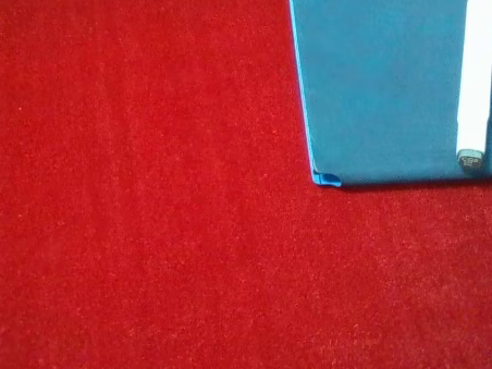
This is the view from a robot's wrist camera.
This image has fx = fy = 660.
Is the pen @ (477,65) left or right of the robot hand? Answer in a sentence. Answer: To bring the tool in line with the pen @ (477,65), nudge it right.
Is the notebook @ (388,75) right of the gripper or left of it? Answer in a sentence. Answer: Relative to my fingers, the notebook @ (388,75) is on my right.
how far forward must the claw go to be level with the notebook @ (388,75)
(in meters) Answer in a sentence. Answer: Counting only the direction the gripper points, the notebook @ (388,75) is ahead of the jaw tips by 0.289m.
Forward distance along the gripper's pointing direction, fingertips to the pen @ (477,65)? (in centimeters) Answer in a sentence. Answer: Measured along the approach axis, the fingertips are short of the pen @ (477,65) by 28.5cm.
